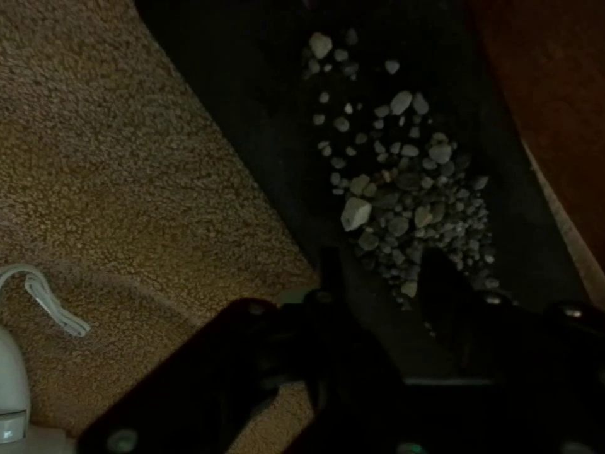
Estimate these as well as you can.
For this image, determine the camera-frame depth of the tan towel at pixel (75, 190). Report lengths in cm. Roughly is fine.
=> 22 centimetres
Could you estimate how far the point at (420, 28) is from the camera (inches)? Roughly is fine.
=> 7 inches
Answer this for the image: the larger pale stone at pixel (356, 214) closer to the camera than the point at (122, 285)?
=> yes
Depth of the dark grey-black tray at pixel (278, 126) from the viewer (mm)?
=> 191 millimetres
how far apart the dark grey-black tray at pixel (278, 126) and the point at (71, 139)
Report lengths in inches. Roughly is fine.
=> 4 inches
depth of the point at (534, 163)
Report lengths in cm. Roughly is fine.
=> 20 centimetres
